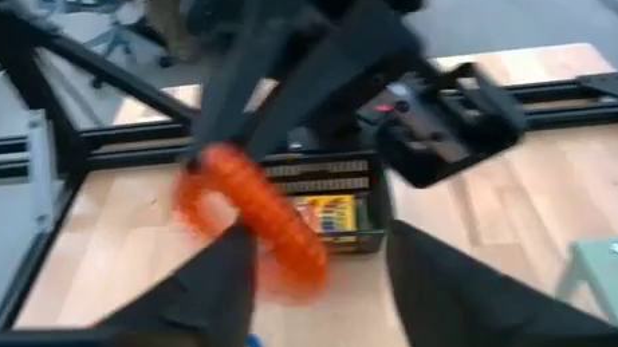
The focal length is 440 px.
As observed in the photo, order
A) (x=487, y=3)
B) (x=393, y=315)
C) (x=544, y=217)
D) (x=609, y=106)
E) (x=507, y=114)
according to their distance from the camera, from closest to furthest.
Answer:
(x=507, y=114) → (x=393, y=315) → (x=544, y=217) → (x=609, y=106) → (x=487, y=3)

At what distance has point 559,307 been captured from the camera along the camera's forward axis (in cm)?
6.6

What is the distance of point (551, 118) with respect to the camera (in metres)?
0.546

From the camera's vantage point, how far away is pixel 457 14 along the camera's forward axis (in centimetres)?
254.2

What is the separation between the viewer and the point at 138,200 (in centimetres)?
53.7

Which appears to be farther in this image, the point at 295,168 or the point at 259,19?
the point at 295,168

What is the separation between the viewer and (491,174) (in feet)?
1.672

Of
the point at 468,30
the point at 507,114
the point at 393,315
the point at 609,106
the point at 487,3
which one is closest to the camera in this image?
the point at 507,114

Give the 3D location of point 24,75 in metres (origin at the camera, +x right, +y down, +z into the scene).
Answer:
(-0.330, -0.114, 0.481)

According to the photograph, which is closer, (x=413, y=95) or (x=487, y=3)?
(x=413, y=95)

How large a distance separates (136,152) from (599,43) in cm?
237.9

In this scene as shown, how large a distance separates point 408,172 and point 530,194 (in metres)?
0.352

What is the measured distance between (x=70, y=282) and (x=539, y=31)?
99.23 inches

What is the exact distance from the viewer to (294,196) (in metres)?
0.498

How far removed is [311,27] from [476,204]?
0.401 metres

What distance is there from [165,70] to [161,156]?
1747mm

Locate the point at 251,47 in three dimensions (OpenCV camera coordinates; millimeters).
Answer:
(-16, -35, 118)

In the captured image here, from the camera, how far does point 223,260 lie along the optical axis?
0.262 feet

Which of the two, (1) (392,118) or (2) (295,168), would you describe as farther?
(2) (295,168)

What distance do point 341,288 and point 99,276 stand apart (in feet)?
0.853

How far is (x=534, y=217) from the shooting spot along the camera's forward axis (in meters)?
0.462

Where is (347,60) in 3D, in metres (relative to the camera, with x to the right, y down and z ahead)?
(0.012, -0.035, 0.135)

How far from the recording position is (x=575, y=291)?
0.966 feet
